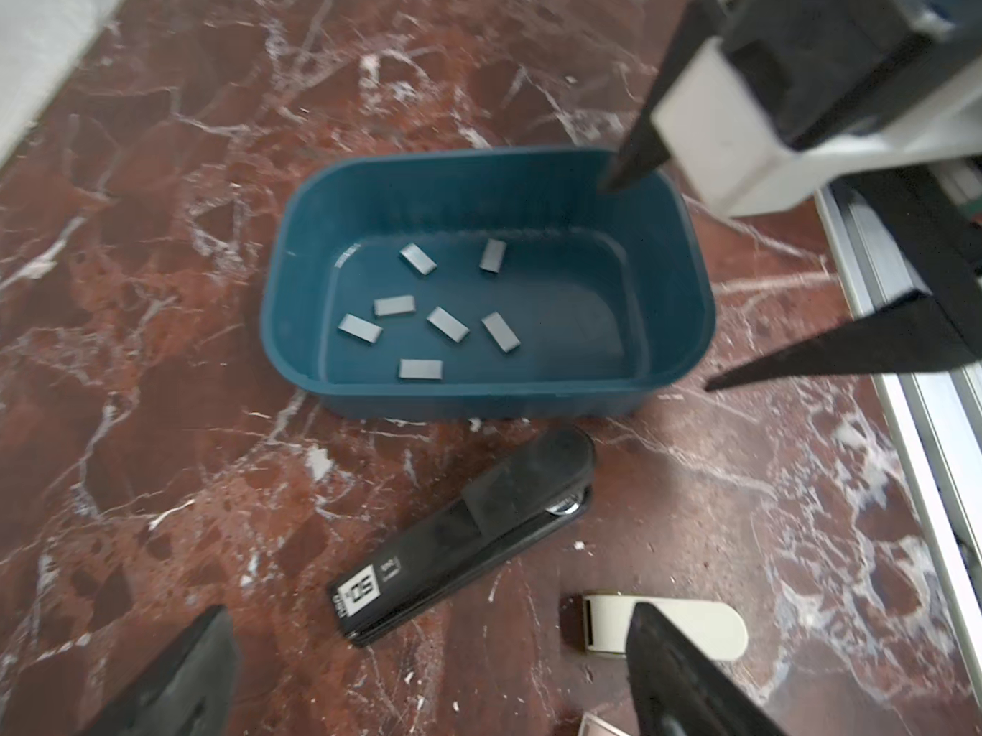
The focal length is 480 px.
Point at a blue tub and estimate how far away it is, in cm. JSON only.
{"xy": [600, 291], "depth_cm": 33.8}
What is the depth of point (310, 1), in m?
0.55
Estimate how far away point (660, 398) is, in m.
0.30
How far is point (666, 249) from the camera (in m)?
0.29
